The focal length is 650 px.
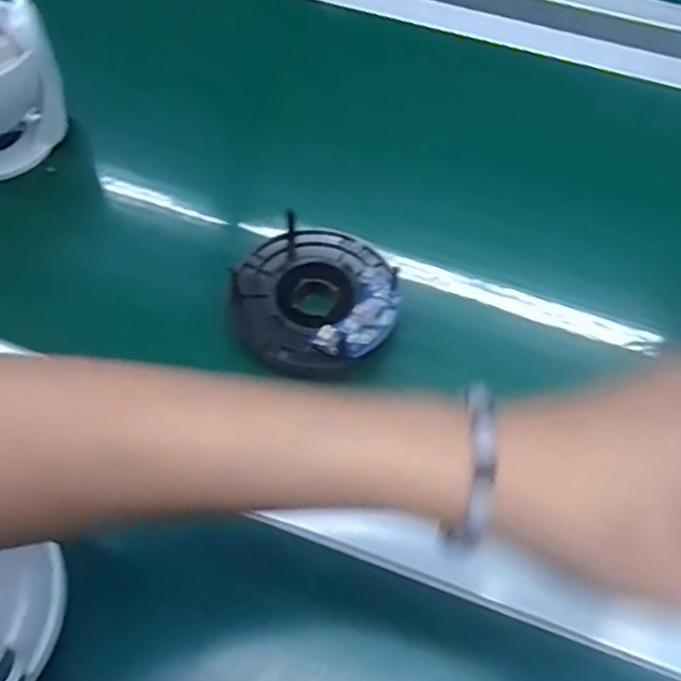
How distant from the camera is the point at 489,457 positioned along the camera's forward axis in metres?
0.17

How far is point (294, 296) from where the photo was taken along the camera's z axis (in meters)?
0.41

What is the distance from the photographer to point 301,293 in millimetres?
408

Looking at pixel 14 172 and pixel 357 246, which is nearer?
pixel 357 246

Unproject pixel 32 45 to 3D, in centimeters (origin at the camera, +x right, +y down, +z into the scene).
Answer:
(-19.8, -19.0, 42.1)

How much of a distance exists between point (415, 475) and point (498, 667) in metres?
0.39

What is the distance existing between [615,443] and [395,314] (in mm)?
224

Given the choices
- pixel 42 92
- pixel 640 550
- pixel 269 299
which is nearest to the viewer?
pixel 640 550

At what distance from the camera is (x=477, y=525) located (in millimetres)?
166

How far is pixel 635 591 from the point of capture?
6.75 inches

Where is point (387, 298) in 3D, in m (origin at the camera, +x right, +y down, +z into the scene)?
(0.028, -0.025, 0.392)

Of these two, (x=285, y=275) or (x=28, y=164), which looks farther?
(x=28, y=164)

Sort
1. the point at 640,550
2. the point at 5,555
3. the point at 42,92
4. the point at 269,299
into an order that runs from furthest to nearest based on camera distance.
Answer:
the point at 42,92 → the point at 269,299 → the point at 5,555 → the point at 640,550

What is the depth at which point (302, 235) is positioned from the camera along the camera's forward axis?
1.397 feet

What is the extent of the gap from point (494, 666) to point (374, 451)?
39.8 centimetres

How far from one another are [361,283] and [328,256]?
34mm

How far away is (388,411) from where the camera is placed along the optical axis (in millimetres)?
188

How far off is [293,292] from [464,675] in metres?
0.33

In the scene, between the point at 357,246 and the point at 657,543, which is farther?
the point at 357,246

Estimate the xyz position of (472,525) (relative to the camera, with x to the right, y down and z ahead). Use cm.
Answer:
(3.4, 4.7, 16.6)

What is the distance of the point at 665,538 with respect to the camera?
0.17 metres

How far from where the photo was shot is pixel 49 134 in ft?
1.54
